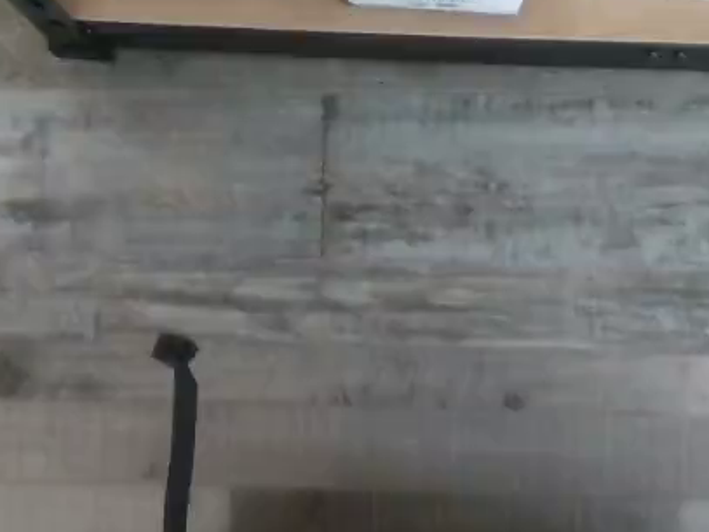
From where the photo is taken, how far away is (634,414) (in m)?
0.819

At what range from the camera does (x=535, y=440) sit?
0.821m

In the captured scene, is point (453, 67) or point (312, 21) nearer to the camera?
point (312, 21)

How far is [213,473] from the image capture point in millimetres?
832

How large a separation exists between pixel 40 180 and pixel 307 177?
0.215 meters

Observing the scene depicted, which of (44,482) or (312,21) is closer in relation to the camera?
(312,21)

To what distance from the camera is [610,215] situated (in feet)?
2.737

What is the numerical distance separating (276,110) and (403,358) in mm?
225

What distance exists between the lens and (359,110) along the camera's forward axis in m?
0.851

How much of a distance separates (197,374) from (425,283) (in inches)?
7.72

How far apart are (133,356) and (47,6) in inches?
10.79

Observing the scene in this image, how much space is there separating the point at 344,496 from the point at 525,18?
15.36 inches

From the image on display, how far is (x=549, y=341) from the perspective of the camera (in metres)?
0.827

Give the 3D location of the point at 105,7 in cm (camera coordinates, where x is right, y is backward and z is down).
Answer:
(-18.3, -78.4, -18.9)

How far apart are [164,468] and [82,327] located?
13.0 centimetres

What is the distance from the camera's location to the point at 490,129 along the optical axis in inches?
33.27

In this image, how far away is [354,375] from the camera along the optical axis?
83.2 cm

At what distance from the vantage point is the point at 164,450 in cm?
83.5

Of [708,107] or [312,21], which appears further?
[708,107]

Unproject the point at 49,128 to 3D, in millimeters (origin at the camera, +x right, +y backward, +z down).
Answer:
(-246, -861, -111)

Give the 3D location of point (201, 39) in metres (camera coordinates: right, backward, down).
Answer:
(-0.118, -0.818, -0.174)
